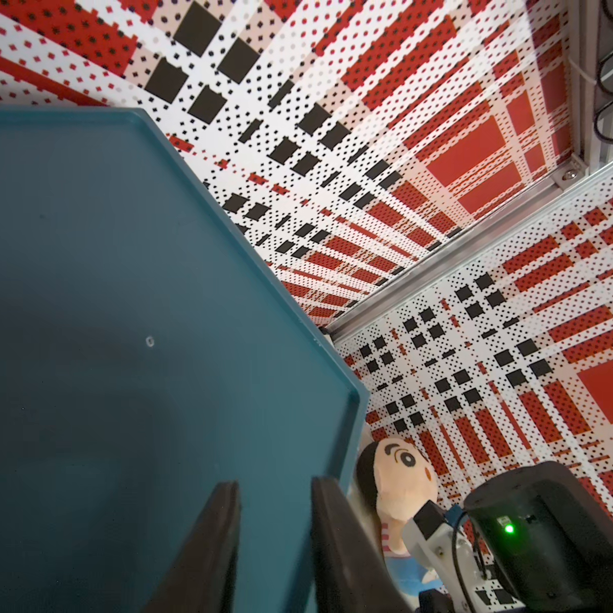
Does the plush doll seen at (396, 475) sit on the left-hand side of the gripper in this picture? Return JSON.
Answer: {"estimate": false}
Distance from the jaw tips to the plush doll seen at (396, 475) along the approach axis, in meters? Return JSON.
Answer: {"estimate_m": 0.244}
